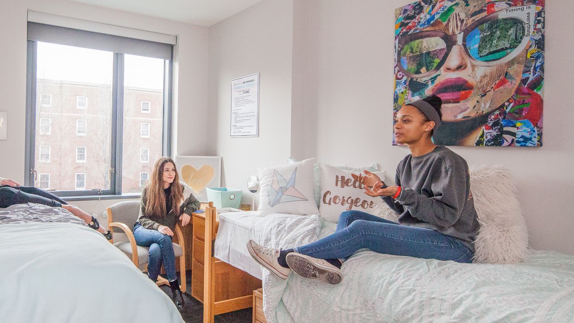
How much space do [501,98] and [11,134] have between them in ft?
12.4

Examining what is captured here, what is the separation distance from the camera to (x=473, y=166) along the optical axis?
226 centimetres

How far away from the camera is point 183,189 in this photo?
3.43 metres

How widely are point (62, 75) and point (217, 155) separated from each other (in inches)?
66.2

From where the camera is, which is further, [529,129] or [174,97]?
[174,97]

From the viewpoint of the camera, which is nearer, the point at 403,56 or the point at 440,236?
the point at 440,236

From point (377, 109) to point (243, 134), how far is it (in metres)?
1.56

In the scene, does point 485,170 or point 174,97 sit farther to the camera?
point 174,97

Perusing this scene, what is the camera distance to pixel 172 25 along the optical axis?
14.3ft

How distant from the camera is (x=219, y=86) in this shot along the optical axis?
440 cm

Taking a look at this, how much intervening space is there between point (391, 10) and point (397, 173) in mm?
1216

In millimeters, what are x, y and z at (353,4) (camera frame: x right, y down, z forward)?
(492, -1155, 3035)

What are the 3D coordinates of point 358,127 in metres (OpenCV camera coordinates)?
(0.52, -0.25, 3.00)

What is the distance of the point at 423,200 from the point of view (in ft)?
5.90

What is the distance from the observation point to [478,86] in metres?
2.25

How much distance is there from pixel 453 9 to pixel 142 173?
3.35 meters

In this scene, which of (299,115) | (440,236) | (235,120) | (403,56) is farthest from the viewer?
(235,120)

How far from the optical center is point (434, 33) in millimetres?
2492

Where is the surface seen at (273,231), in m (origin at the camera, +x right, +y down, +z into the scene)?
(-0.08, 0.40, 2.35)

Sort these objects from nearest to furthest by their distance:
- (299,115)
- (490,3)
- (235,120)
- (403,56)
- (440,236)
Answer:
(440,236), (490,3), (403,56), (299,115), (235,120)

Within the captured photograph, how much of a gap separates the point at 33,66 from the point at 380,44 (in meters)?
3.13

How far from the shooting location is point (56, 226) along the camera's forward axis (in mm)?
2053

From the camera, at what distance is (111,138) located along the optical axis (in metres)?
4.21
